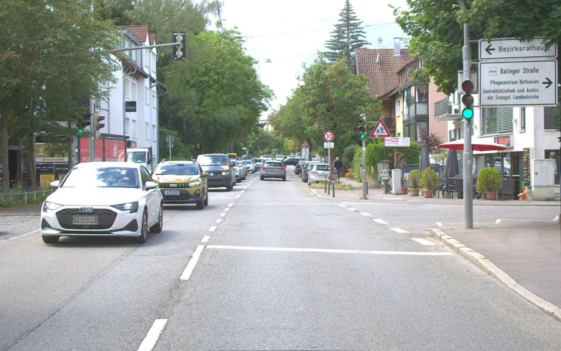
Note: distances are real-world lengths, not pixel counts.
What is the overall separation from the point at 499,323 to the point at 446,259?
630cm

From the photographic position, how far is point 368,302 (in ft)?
36.2

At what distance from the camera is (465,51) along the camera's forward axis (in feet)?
76.0

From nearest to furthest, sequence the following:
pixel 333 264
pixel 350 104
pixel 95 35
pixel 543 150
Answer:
pixel 333 264 → pixel 95 35 → pixel 543 150 → pixel 350 104

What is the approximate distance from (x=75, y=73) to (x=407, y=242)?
12982mm

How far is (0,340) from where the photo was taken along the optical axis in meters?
8.68

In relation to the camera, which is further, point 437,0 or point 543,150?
point 543,150

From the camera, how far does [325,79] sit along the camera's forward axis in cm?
5562

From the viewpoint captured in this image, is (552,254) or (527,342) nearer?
(527,342)

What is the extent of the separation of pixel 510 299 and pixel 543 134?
91.9 feet

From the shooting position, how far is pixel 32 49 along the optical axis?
2839cm

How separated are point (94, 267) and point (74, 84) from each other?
64.1ft

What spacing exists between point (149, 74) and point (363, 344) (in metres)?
66.2

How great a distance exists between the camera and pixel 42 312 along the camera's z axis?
1007cm

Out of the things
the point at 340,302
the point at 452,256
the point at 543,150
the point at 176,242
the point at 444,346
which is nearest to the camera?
the point at 444,346

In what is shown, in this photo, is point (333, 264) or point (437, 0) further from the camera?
point (437, 0)

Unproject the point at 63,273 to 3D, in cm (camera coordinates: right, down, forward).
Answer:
(-288, 135, 1338)

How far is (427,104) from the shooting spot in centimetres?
6882

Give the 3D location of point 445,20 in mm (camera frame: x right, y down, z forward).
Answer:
(3673, -3306, 22051)

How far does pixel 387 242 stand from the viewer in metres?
19.3

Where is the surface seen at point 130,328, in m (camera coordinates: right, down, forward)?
(-1.34, 1.40, 9.04)

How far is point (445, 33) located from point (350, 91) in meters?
33.2

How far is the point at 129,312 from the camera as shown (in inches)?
395
